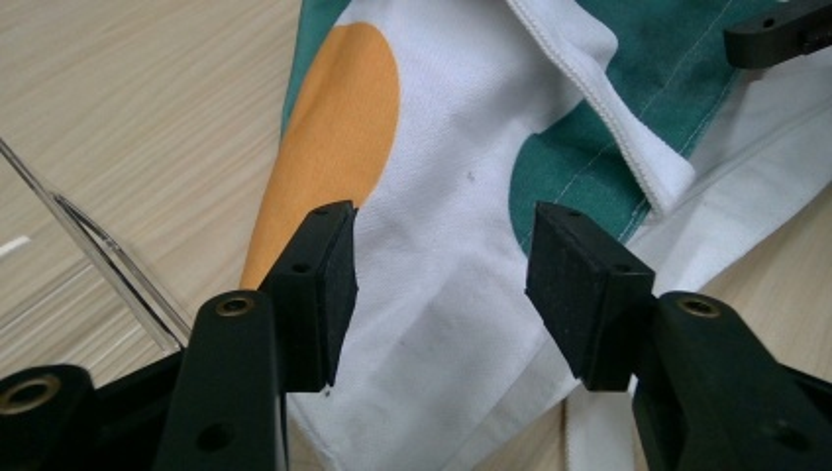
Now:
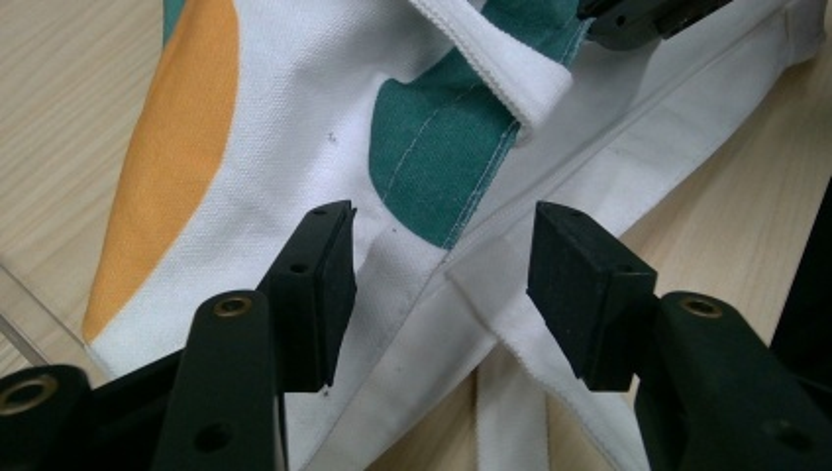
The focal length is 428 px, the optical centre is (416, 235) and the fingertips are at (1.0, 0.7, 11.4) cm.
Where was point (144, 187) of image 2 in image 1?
[303, 197]
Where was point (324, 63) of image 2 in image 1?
[474, 110]
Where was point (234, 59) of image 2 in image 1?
[395, 99]
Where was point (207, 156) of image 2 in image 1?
[363, 177]
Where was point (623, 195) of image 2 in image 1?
[712, 244]
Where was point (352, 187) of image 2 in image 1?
[485, 223]
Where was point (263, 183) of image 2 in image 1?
[409, 206]
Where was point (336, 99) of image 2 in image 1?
[478, 142]
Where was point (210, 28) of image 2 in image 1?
[371, 69]
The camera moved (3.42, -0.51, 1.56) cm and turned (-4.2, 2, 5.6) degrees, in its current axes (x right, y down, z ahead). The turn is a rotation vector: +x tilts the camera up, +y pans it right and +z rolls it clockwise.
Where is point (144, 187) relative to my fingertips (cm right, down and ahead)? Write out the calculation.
In image 1: (303, 197)
Lens distortion: small
Corrected for the turn = (303, 197) rotated by (4.2, -2, -5.6) degrees = (281, 177)
Disparity in x = 281 − 144 = 137 px
Pixels from centre = 281 − 416 = -135 px
Depth = (focal length × move right − pixels from centre × move ahead) / disparity = (428 × 3.42 − (-135) × 1.56) / 137 = (1463.76 − (-210.6)) / 137 = 1674.36 / 137 = 12.2 cm
Right of the camera = (x − centre x) × depth / focal length = (144 − 416) × 12.2 / 428 = -7.8 cm
Down from the camera = (y − centre y) × depth / focal length = (187 − 235) × 12.2 / 428 = -1.4 cm
Offset = (right, down, depth) − fingertips = (-7.8, -1.4, 12.2) − (1.0, 0.7, 11.4) = (-8.8, -2.1, 0.8) cm
Would the fingertips close on that exact spot? no
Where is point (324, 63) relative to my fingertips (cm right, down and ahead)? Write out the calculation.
In image 1: (474, 110)
Lens distortion: small
Corrected for the turn = (474, 110) rotated by (4.2, -2, -5.6) degrees = (446, 71)
Disparity in x = 446 − 324 = 122 px
Pixels from centre = 446 − 416 = 30 px
Depth = (focal length × move right − pixels from centre × move ahead) / disparity = (428 × 3.42 − 30 × 1.56) / 122 = (1463.76 − 46.8) / 122 = 1416.96 / 122 = 11.6 cm
Right of the camera = (x − centre x) × depth / focal length = (324 − 416) × 11.6 / 428 = -2.5 cm
Down from the camera = (y − centre y) × depth / focal length = (63 − 235) × 11.6 / 428 = -4.7 cm
Offset = (right, down, depth) − fingertips = (-2.5, -4.7, 11.6) − (1.0, 0.7, 11.4) = (-3.5, -5.4, 0.2) cm
Would the fingertips close on that exact spot? no
